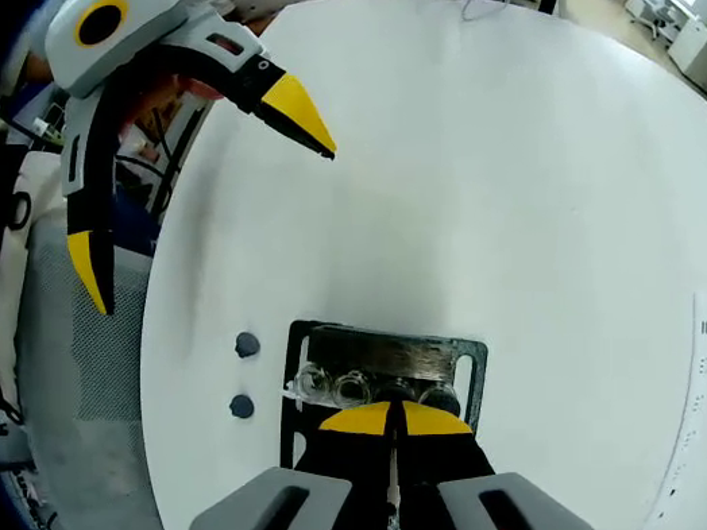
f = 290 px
The dark vise @ x=389, y=347 is how far from the camera in mm? A rough figure will do.
148 millimeters
How far off is the dark stopper @ x=441, y=399 from whoever took this picture in mm? A rough figure will do.
121 millimeters
At what distance from the camera does pixel x=312, y=391 appear in mm? A rough figure will do.
143 millimeters
Depth-wise, how much farther is pixel x=431, y=374 than pixel x=409, y=422 in mm? A rough figure will do.
50 millimeters
Does pixel x=289, y=46 appear deeper in the image than pixel x=352, y=358?
yes
In this picture, how far from the camera is pixel x=462, y=28 in mm? A rough figure will do.
256 millimeters
More than 100 millimeters between the camera and pixel x=250, y=279?
yes
